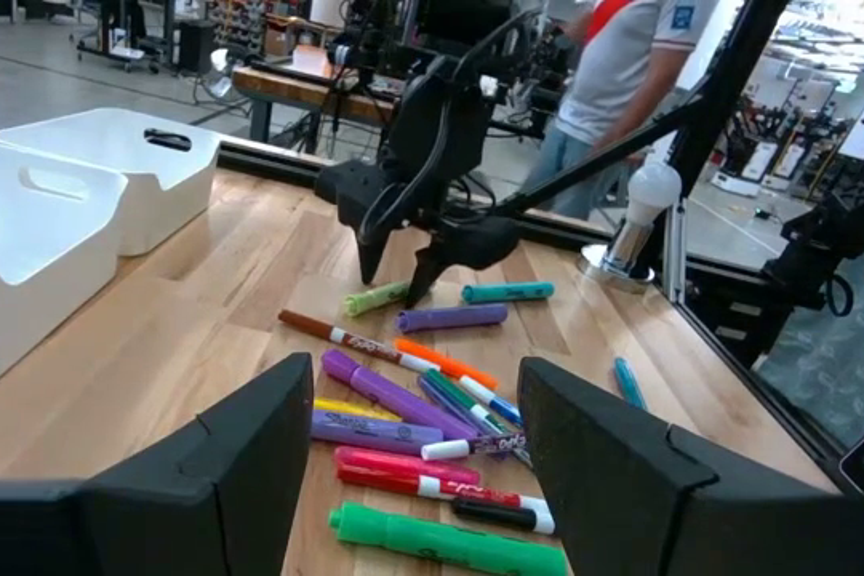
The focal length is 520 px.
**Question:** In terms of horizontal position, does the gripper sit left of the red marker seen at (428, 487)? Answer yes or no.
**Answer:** Yes.

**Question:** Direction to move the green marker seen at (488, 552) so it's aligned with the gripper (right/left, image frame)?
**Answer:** left

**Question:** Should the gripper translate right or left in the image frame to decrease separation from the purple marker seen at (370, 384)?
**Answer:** left

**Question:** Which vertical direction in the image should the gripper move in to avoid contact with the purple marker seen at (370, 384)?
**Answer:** up

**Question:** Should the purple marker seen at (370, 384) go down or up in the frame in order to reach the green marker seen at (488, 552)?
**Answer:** down

